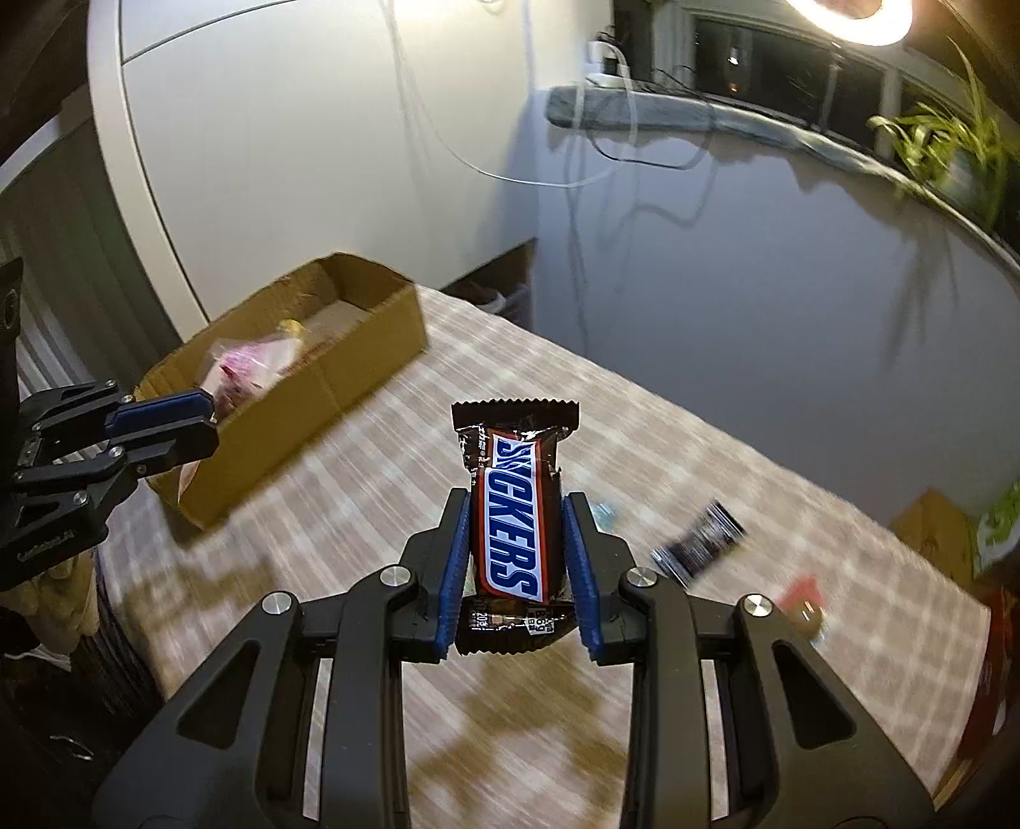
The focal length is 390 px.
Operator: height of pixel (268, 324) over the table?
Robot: 1.0 inches
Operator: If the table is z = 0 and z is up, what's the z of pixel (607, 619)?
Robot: 5.0 inches
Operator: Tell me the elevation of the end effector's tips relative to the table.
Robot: 3.5 inches
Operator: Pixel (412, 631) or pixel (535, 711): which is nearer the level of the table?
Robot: pixel (535, 711)
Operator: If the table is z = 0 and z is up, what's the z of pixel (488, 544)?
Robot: 4.2 inches
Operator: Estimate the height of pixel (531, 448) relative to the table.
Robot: 4.4 inches
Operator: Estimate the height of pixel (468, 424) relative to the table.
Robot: 4.3 inches
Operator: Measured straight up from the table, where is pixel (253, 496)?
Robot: 0.0 inches
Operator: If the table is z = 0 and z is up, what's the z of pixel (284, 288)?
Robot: 1.9 inches
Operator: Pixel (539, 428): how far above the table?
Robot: 4.4 inches
